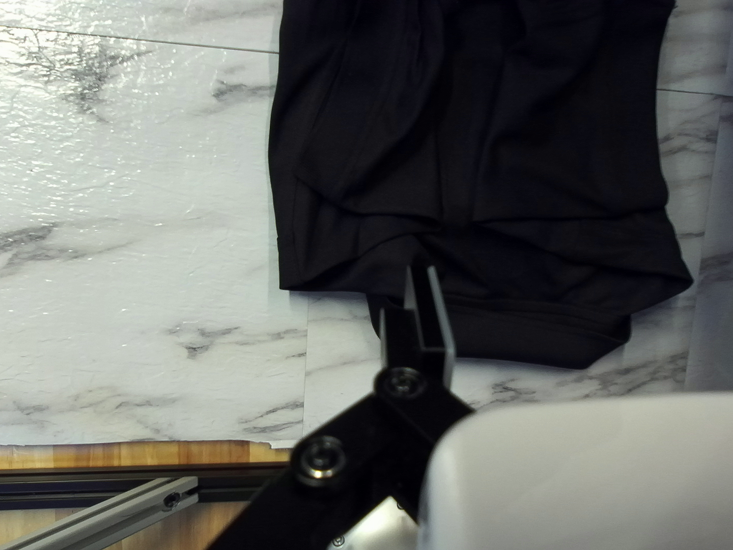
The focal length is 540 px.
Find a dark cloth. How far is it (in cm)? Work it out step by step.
Location: (465, 157)
Edges: (272, 184), (665, 184)
Size in pixels = 665 - 272 = 393 px
True size ≈ 27.8 cm
Depth = focal length · true size / size in pixels = 540 · 27.8 / 393 = 38.2 cm
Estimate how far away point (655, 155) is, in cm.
38.3
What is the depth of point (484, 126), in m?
0.373
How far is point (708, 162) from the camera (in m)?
0.413
